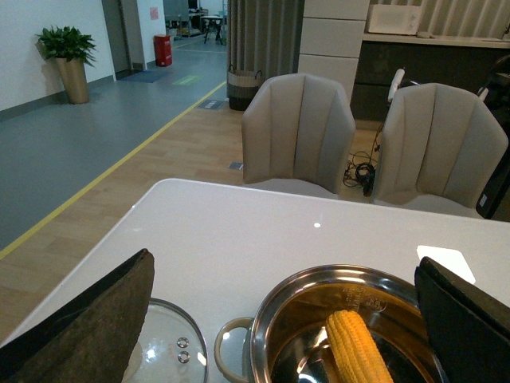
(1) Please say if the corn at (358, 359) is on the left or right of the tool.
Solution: right
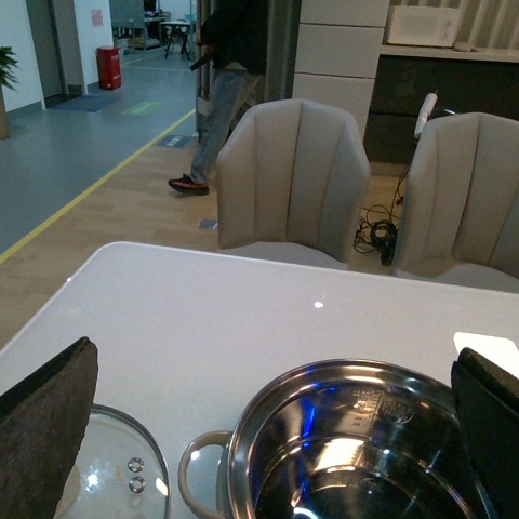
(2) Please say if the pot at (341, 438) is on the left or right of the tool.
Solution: right
